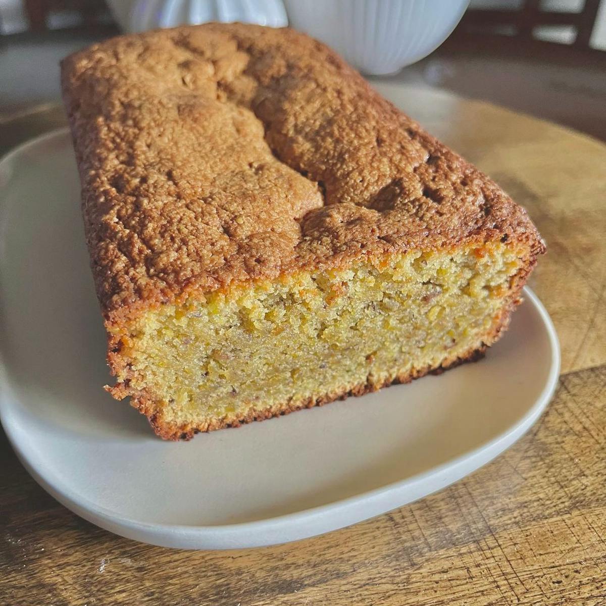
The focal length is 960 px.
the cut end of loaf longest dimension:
10.7 centimeters.
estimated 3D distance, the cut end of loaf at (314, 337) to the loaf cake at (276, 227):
2.9 centimeters.
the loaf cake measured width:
10.4 centimeters.
